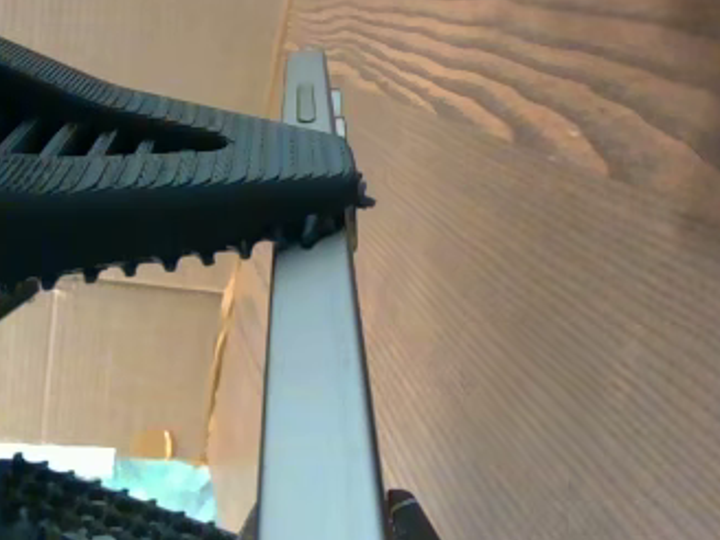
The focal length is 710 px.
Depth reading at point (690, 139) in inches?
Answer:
7.8 inches.
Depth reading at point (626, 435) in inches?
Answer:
8.0 inches.
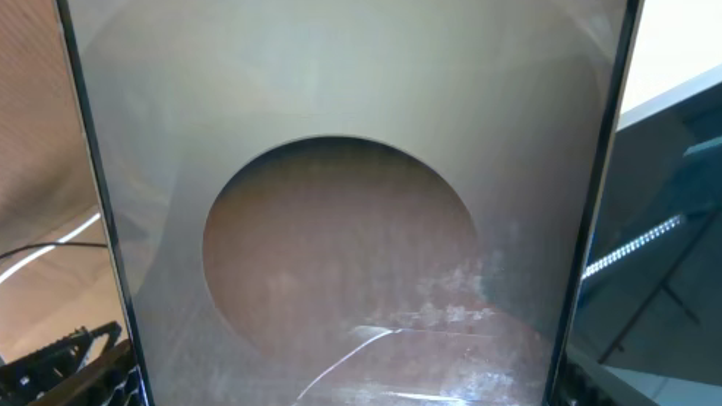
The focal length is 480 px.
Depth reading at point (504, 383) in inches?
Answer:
3.5 inches.
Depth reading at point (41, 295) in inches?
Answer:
27.6 inches.
